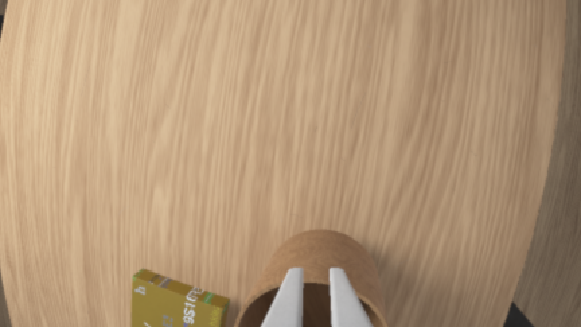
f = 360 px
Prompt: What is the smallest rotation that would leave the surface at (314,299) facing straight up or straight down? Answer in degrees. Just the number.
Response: 0

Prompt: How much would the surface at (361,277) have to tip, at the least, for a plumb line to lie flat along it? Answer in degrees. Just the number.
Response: 0

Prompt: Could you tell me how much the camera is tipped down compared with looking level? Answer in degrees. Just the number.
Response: 79

